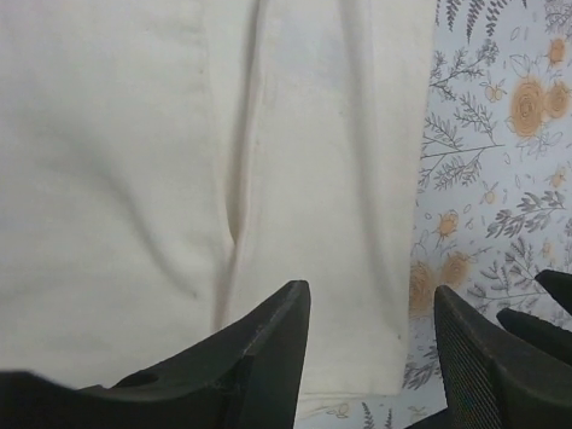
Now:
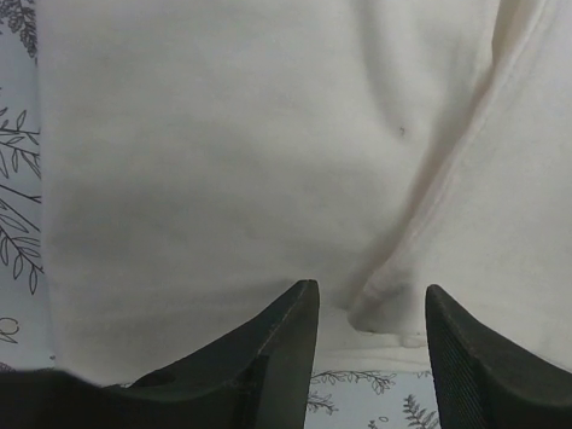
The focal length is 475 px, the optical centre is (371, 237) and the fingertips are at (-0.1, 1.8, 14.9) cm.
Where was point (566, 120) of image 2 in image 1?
[296, 251]
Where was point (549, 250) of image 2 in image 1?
[322, 326]
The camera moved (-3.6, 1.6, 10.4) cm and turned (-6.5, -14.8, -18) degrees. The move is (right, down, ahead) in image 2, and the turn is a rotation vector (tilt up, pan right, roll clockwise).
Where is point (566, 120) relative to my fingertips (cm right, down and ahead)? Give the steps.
Same point in image 1: (296, 251)
Lens distortion: small
Corrected for the turn = (296, 251) rotated by (6.5, 14.8, 18) degrees = (425, 193)
Shift in x = 425 - 566 = -141 px
Pixels from centre = 425 - 371 = 54 px
Depth = (focal length * move right - pixels from centre * move ahead) / shift = (475 * (-3.6) - 54 * 10.4) / (-141) = (-1710 - 561.6) / (-141) = -2271.6 / (-141) = 16.1 cm
Right of the camera = (x - centre x) * depth / focal length = (566 - 371) * 16.1 / 475 = 6.6 cm
Down from the camera = (y - centre y) * depth / focal length = (120 - 237) * 16.1 / 475 = -4.0 cm
Offset = (right, down, depth) - fingertips = (6.6, -4.0, 16.1) - (-0.1, 1.8, 14.9) = (6.7, -5.8, 1.2) cm
If I closed now, would that point be between the fingertips? no
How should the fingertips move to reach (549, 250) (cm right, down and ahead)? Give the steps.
Same point in image 1: (322, 326)
Lens distortion: small
Corrected for the turn = (322, 326) rotated by (6.5, 14.8, 18) degrees = (427, 272)
Shift in x = 427 - 549 = -122 px
Pixels from centre = 427 - 371 = 56 px
Depth = (focal length * move right - pixels from centre * move ahead) / shift = (475 * (-3.6) - 56 * 10.4) / (-122) = (-1710 - 582.4) / (-122) = -2292.4 / (-122) = 18.8 cm
Right of the camera = (x - centre x) * depth / focal length = (549 - 371) * 18.8 / 475 = 7.0 cm
Down from the camera = (y - centre y) * depth / focal length = (250 - 237) * 18.8 / 475 = 0.5 cm
Offset = (right, down, depth) - fingertips = (7.0, 0.5, 18.8) - (-0.1, 1.8, 14.9) = (7.1, -1.3, 3.9) cm
If I closed now, would that point be between the fingertips? no
